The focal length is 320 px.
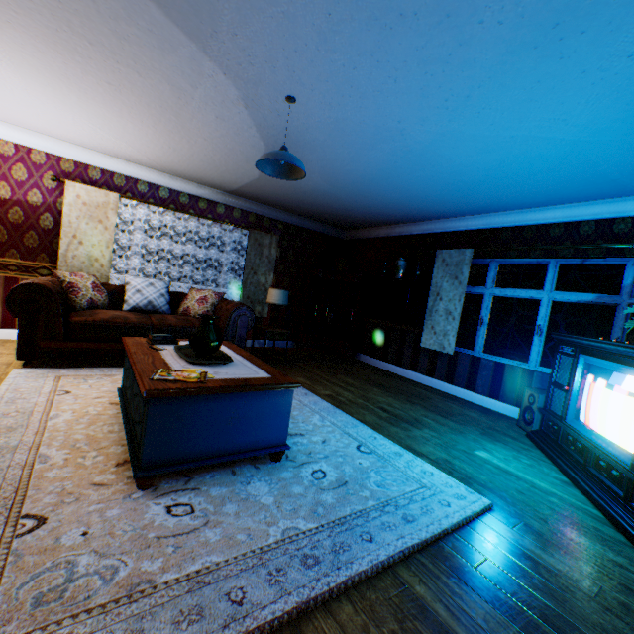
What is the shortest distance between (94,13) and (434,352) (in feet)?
20.2

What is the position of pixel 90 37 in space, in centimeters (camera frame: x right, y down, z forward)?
(-183, -227, 257)

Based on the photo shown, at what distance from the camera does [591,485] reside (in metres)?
2.83

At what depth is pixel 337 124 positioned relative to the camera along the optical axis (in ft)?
10.8

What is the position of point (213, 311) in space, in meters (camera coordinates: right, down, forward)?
(-1.84, -0.10, 5.65)

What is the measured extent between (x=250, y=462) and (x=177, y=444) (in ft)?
2.14

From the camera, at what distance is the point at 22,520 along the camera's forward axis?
1639 millimetres

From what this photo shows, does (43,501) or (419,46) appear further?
(419,46)

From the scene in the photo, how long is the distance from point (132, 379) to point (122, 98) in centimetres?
306

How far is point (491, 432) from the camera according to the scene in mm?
4098

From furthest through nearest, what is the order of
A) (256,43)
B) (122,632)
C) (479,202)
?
(479,202) → (256,43) → (122,632)

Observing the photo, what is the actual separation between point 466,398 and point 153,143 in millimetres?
6376

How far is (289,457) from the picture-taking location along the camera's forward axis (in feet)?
8.74

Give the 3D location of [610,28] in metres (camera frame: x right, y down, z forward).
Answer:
(1.71, -1.68, 1.85)

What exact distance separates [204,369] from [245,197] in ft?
16.8

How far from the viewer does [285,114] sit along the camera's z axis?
327 centimetres

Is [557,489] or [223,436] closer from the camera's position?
[223,436]

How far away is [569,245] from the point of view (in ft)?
14.8

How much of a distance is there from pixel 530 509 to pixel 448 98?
134 inches

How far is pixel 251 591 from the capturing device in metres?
1.44

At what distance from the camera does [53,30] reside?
2.55 m

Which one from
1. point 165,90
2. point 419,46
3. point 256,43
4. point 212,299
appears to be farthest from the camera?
point 212,299

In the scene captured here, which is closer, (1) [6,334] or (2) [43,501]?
(2) [43,501]
